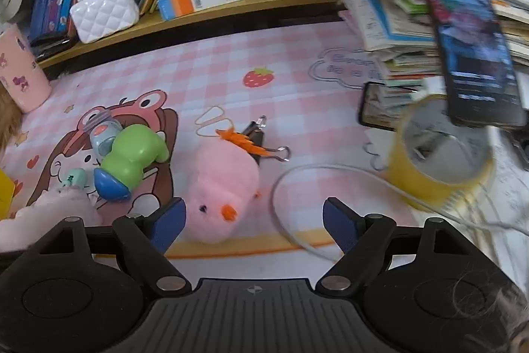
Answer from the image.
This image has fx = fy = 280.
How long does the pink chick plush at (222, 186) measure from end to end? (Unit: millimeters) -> 69 millimeters
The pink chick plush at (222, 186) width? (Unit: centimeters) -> 4.3 centimeters
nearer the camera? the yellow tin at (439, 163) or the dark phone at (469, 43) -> The dark phone
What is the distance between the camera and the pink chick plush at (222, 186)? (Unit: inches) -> 7.0 inches
